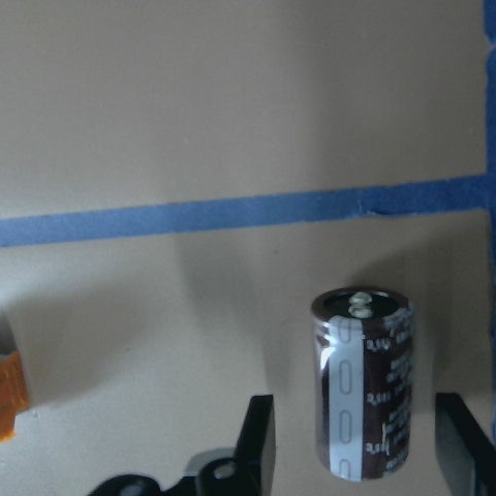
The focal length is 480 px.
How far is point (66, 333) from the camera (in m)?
0.176
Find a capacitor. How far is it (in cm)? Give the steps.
Pixel: (362, 324)
Edge pixels: (316, 385), (410, 382)
Apparent size = sqrt((410 - 316)^2 + (385 - 382)^2) = 94 px
Physical size ≈ 2.7 cm
Distance = focal length * physical size / apparent size = 480 * 2.7 / 94 = 13.8 cm
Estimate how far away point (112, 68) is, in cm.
14.7
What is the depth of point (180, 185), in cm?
15.4
